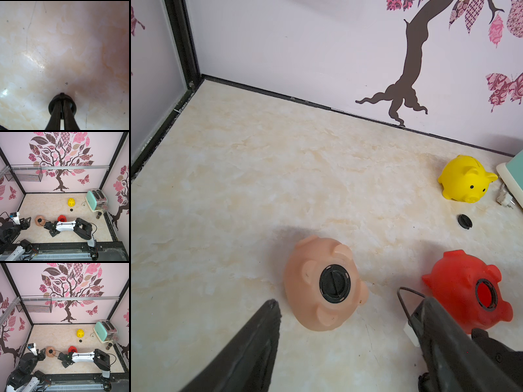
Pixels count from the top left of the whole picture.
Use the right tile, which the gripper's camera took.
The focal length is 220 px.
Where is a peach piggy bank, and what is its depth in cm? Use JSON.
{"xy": [303, 271], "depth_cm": 26.6}
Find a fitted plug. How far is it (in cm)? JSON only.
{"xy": [334, 282], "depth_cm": 28.6}
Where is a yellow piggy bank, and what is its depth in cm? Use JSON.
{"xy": [464, 183], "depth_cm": 52.9}
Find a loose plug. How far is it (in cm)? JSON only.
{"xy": [465, 221], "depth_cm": 55.4}
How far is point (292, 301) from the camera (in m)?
0.284
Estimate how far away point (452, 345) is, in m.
0.070
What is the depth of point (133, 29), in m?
0.403
